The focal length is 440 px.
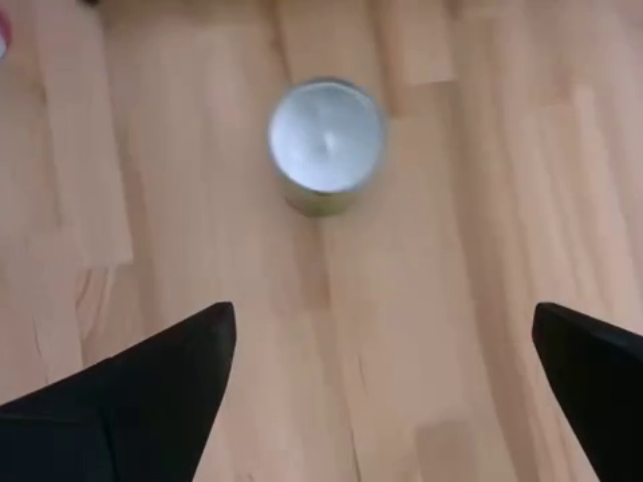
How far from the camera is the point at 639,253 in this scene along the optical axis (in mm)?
345

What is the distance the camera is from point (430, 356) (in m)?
0.334

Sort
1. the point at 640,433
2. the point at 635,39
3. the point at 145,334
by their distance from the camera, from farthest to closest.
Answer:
the point at 635,39 → the point at 145,334 → the point at 640,433

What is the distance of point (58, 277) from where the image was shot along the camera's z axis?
0.331m

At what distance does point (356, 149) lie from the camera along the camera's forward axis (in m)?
0.243

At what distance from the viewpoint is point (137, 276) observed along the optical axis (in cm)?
33.3

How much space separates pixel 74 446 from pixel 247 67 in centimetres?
33.6

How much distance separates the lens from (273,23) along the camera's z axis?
13.85 inches

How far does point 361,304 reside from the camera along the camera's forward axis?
335mm

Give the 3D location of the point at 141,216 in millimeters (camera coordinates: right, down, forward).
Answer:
(-135, -18, 336)

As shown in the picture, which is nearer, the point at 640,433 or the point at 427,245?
the point at 640,433

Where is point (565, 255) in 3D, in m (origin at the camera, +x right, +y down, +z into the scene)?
(0.201, 0.012, 0.343)

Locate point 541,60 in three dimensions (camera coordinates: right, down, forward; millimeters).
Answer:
(187, -153, 356)

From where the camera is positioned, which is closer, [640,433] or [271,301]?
[640,433]

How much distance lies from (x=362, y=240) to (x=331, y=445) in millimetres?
157

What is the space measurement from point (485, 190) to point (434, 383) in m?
0.159

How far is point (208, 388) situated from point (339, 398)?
0.841 ft

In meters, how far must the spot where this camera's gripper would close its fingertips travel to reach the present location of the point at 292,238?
0.234

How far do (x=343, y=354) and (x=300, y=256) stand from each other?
82 mm

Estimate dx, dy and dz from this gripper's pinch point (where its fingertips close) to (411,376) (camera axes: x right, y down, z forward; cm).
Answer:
(5.3, 8.6, 22.4)

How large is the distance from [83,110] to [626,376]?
0.377 meters

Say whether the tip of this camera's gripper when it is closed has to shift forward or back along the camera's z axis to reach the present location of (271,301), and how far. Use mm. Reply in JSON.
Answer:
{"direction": "forward", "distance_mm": 226}

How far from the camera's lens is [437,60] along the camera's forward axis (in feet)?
1.159

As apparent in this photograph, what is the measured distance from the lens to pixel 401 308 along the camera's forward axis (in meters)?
0.336

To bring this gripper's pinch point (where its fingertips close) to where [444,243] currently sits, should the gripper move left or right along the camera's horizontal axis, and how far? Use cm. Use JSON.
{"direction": "right", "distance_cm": 8.0}

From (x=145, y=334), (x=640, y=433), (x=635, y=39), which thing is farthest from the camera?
(x=635, y=39)

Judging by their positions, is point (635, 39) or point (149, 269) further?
point (635, 39)
